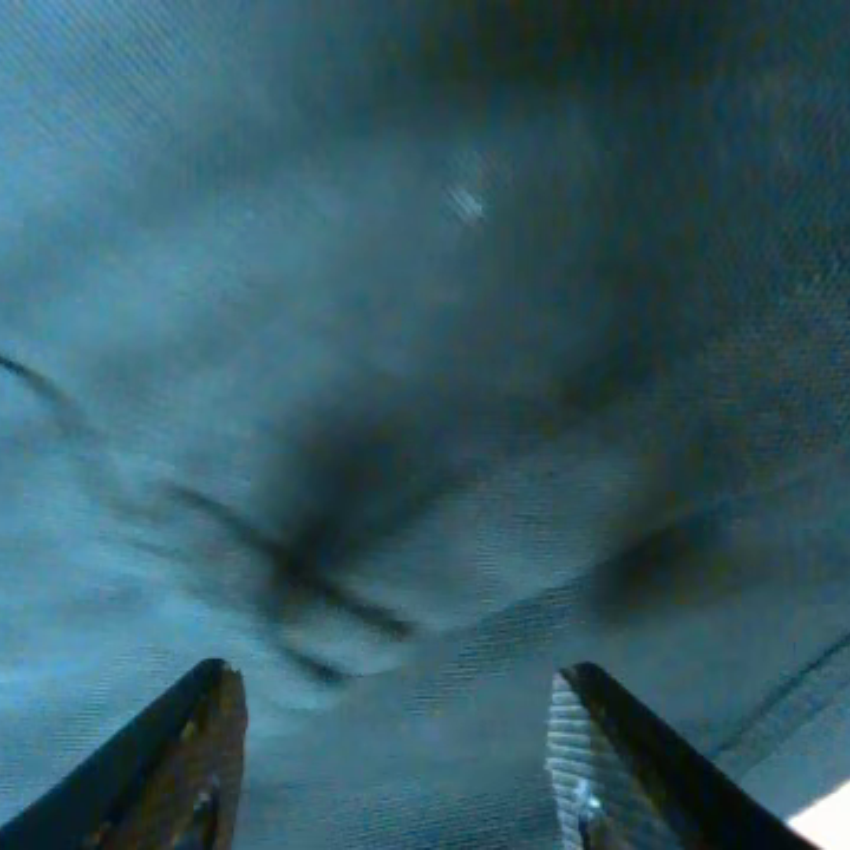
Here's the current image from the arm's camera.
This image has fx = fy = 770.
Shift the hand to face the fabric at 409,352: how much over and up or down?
right 0.2 centimeters, then up 3.9 centimeters
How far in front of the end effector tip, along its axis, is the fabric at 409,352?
2.0 centimeters
